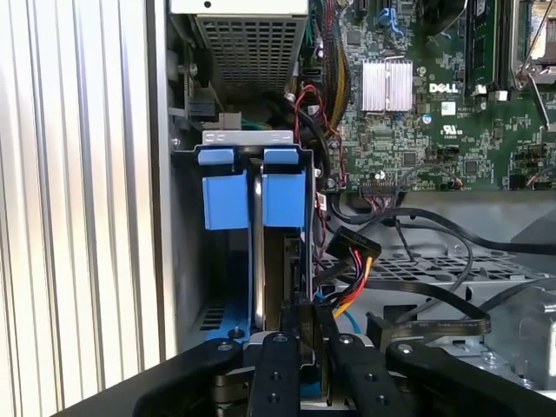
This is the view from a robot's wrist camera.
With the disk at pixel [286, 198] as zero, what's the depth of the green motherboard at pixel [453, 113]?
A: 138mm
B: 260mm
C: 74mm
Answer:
A: 138mm
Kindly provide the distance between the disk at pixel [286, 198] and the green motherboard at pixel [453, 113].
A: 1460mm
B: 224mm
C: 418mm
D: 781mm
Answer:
B: 224mm
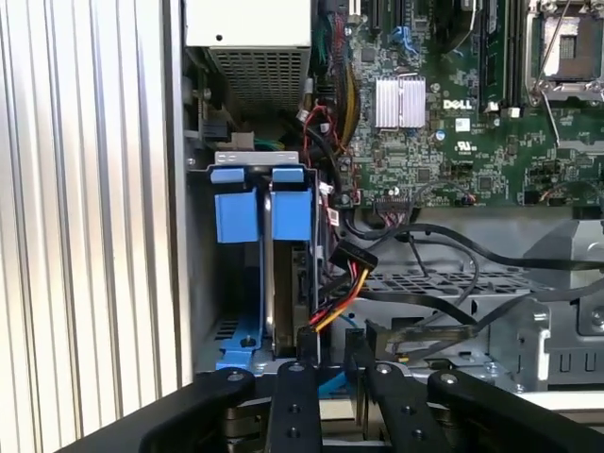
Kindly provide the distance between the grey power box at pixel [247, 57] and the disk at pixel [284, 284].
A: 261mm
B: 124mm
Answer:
B: 124mm
